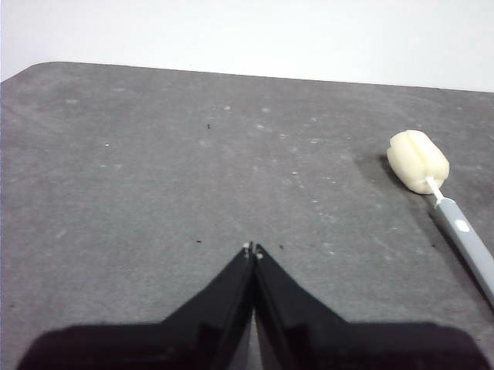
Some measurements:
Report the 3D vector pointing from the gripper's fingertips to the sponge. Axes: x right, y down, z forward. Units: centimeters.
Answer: [18.2, -5.6, 26.1]
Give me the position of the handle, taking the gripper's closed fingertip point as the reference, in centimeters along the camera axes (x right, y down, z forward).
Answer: [19.1, 2.6, 17.5]
